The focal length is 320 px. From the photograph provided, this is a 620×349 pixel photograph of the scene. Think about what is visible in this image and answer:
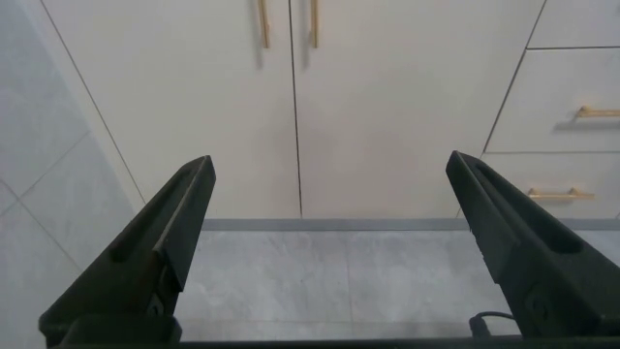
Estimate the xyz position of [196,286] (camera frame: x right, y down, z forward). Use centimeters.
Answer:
(-28.1, 26.6, 79.8)

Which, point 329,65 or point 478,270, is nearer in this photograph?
point 329,65

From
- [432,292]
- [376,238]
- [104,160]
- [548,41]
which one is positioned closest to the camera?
[548,41]

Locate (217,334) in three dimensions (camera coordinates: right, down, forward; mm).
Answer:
(-204, 349, 716)

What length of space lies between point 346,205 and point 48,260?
1.998 ft

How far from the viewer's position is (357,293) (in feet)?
2.564

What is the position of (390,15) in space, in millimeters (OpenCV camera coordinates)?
(134, -265, 500)

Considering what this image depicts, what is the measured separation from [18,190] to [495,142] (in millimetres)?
880

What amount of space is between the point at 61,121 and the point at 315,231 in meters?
0.643

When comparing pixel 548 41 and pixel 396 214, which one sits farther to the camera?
pixel 396 214

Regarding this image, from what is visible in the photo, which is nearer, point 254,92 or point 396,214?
point 254,92

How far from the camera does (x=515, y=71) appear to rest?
55.6 centimetres

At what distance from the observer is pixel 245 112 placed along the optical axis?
2.035ft

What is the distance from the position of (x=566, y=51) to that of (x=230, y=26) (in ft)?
1.885

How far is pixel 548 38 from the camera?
0.517 metres

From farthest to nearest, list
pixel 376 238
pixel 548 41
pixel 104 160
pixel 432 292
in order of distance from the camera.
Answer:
pixel 376 238, pixel 432 292, pixel 104 160, pixel 548 41

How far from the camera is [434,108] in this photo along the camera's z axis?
605 millimetres

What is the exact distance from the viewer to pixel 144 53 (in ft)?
1.795

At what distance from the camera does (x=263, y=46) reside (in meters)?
0.516

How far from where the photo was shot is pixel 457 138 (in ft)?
2.128

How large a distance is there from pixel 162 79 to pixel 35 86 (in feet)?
0.659

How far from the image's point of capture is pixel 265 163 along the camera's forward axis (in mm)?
702

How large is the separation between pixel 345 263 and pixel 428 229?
27.3cm
